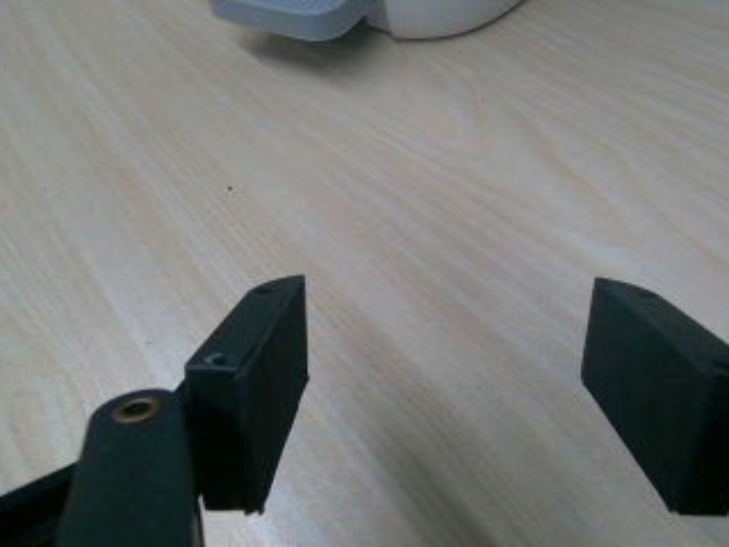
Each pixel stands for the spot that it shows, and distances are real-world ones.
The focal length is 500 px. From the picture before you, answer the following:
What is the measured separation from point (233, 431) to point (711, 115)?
0.186 m

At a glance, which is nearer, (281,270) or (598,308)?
(598,308)

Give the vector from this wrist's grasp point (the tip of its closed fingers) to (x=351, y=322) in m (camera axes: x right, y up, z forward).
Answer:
(-0.020, -0.008, 0.037)

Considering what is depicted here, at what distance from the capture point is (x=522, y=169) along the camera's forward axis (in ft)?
0.547

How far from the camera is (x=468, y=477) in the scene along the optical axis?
4.75 inches

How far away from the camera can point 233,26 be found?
238 millimetres

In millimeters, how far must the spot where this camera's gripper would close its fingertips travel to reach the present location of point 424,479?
46

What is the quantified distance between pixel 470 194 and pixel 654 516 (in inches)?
4.11

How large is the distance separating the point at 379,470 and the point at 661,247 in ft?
0.345

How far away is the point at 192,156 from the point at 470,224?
4.38 inches

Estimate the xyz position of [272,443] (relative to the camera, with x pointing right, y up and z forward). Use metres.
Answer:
(-0.014, -0.027, 0.079)

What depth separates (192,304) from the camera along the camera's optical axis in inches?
6.33

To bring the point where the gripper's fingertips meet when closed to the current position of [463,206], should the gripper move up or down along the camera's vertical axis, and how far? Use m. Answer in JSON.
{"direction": "up", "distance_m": 0.029}

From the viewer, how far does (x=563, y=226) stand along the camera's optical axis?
153 millimetres

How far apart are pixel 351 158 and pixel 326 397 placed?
0.291 ft

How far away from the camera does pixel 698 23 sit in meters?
0.189

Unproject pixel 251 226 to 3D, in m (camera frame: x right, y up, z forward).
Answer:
(-0.038, 0.016, 0.173)

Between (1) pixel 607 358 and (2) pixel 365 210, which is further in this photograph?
(2) pixel 365 210

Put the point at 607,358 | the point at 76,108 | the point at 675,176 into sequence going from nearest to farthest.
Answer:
the point at 607,358 → the point at 675,176 → the point at 76,108

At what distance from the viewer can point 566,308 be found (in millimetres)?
139

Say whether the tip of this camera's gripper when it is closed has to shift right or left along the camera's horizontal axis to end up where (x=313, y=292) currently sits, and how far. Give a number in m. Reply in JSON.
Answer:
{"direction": "left", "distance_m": 0.032}

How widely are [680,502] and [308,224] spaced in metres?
0.130

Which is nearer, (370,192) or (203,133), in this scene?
(370,192)

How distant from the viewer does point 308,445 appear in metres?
0.132

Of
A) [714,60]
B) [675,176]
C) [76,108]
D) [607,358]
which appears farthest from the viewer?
[76,108]

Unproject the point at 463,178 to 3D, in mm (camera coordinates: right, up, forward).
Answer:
(34, 33, 169)

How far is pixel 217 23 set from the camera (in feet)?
0.788
